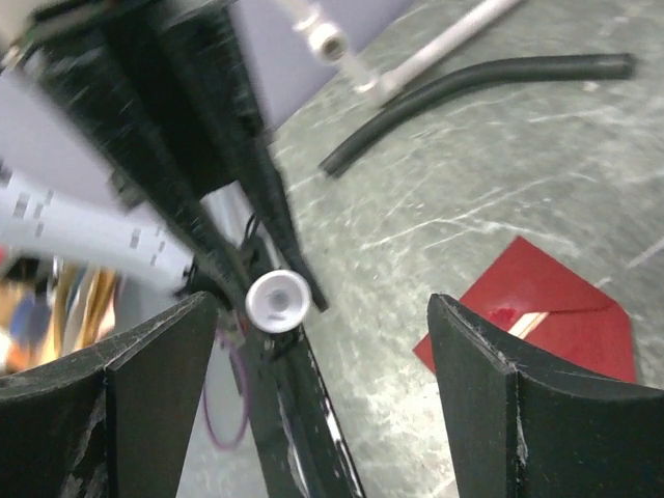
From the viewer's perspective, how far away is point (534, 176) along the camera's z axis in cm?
47.6

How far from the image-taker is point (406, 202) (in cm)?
56.3

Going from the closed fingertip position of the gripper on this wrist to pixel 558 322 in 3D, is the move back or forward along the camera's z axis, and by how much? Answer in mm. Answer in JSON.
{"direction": "forward", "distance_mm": 263}

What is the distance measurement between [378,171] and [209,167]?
455mm

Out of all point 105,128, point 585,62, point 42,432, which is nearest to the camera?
point 42,432

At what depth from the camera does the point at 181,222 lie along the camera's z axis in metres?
0.170

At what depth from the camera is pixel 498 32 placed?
570 mm

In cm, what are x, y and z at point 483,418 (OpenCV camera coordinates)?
(3.1, 3.4, 9.0)

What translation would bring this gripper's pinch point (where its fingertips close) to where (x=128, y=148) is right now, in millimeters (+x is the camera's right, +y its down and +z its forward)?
(-65, -51, 2)

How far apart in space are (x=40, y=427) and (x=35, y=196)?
1.457 feet

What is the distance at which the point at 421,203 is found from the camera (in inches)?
21.58

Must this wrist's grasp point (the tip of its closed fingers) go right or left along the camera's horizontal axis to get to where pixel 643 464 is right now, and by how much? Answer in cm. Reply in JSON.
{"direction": "right", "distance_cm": 3.7}

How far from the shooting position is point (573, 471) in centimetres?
6.0

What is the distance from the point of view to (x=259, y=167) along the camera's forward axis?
0.554 feet

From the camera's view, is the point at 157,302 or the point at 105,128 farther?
the point at 157,302

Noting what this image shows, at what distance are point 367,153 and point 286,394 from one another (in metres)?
0.340

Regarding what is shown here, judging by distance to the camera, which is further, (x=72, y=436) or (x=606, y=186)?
(x=606, y=186)

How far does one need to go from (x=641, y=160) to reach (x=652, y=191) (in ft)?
0.114

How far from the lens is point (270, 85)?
2.388ft

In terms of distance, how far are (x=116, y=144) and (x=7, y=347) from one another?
299.2 cm

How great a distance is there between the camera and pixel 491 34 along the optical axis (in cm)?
57.5

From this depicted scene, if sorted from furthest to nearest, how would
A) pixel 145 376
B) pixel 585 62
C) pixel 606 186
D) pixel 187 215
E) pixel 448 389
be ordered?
1. pixel 585 62
2. pixel 606 186
3. pixel 187 215
4. pixel 448 389
5. pixel 145 376

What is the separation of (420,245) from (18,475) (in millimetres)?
493

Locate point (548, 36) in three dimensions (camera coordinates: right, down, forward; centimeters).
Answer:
(25.7, -25.2, 52.5)

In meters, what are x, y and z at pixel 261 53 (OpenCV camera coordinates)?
(-0.107, -0.298, 0.684)

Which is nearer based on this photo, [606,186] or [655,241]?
[655,241]

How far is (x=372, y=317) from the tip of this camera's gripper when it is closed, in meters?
0.393
